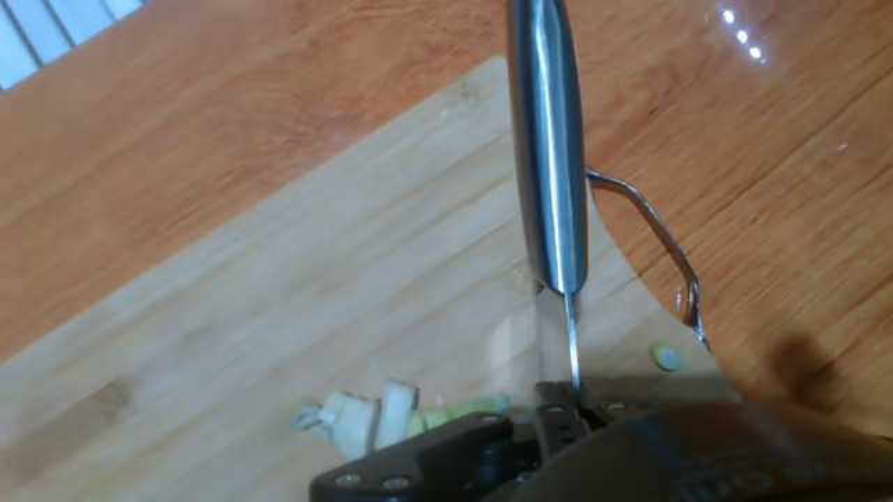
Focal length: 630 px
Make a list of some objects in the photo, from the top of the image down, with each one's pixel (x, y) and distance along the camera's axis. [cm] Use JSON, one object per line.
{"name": "wooden cutting board", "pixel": [401, 255], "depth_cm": 30.8}
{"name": "chopped green onion piece", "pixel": [664, 356], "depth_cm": 29.6}
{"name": "chopped green onion piece", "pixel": [399, 399], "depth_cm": 29.3}
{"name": "chopped green onion piece", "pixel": [437, 417], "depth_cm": 29.6}
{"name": "chopped green onion piece", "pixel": [304, 417], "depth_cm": 29.6}
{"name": "chopped green onion piece", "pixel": [350, 420], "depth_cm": 28.9}
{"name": "chopped green onion piece", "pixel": [416, 424], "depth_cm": 29.2}

